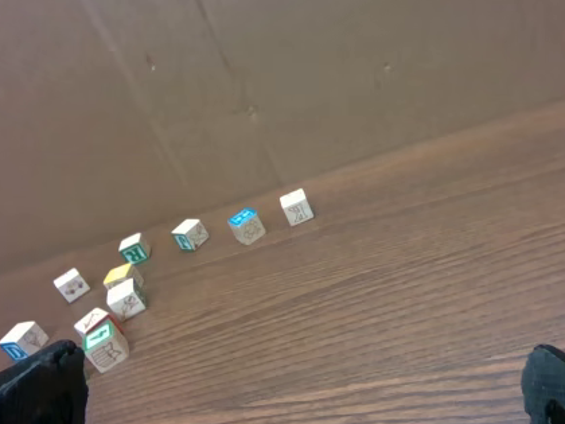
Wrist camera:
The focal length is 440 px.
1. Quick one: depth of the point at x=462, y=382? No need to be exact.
Approximately 26 centimetres.
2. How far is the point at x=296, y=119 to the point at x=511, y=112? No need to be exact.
Approximately 28 centimetres.
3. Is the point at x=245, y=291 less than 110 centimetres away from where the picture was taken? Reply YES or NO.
YES.
